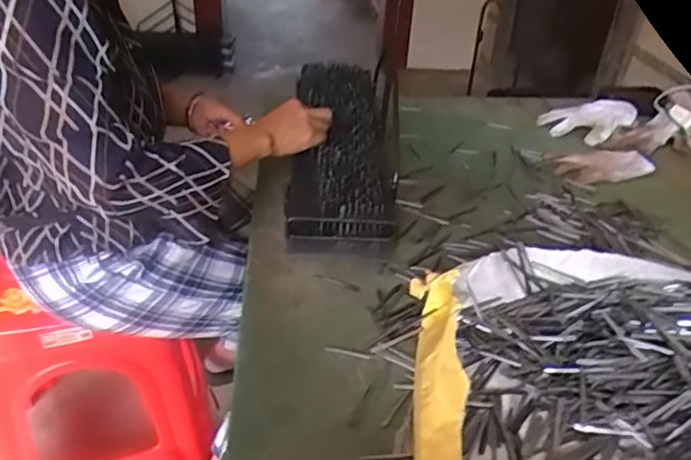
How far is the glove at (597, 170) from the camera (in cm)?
103.8
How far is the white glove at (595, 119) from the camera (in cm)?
117.1
